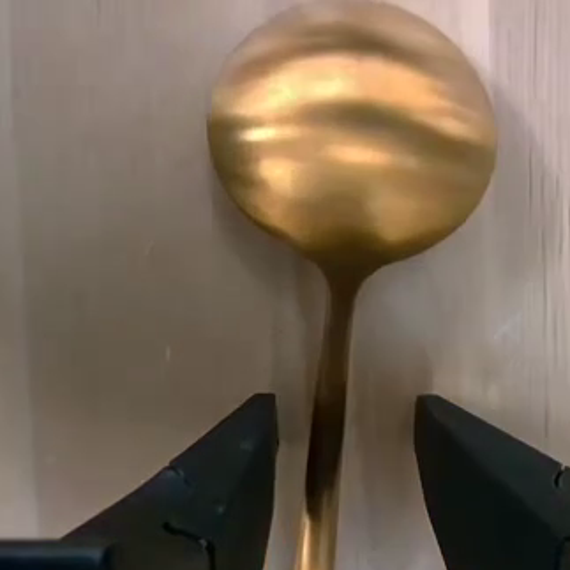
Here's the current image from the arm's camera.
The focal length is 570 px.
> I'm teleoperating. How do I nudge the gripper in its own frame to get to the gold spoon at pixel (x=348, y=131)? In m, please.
left: 0.002, up: 0.053, forward: 0.001
